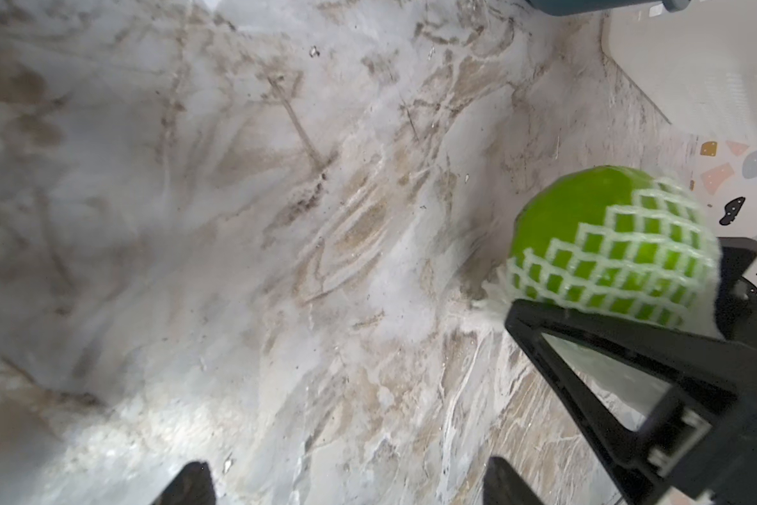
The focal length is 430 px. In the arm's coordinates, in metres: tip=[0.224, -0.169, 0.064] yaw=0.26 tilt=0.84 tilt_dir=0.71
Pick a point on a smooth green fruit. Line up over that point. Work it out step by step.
Smooth green fruit: pixel (575, 211)
Going straight down, the gripper lands at: (229, 397)
Gap right in the picture ~ 0.124 m
Gap up in the picture ~ 0.048 m
Picture right, in the arm's axes = (cos(yaw), sin(yaw)) = (cos(0.26), sin(0.26)) = (0.966, 0.257)
Picture up, in the arm's axes = (-sin(yaw), cos(yaw)) = (-0.257, 0.966)
Move = gap right * picture right + gap up * picture up = 0.124 * (0.966, 0.257) + 0.048 * (-0.257, 0.966) = (0.107, 0.078) m
New position = tip + move = (0.224, -0.169) + (0.107, 0.078) = (0.331, -0.091) m
Distance to move = sqrt(0.107**2 + 0.078**2) = 0.132 m
Already lined up (within 0.02 m)? 0.132 >= 0.02, so no
